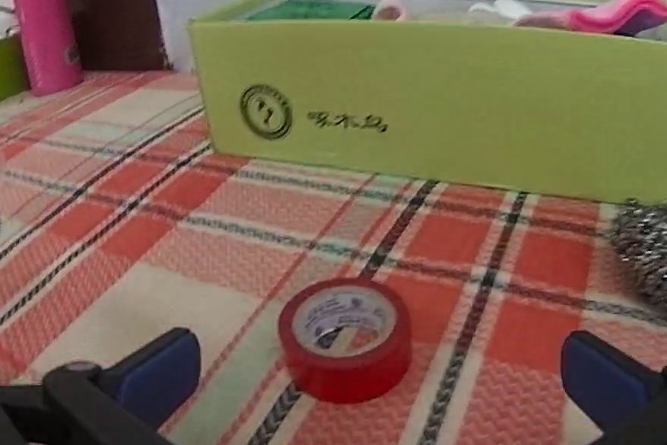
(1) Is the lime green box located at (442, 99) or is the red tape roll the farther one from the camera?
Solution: The lime green box.
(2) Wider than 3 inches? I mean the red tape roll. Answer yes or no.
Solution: No.
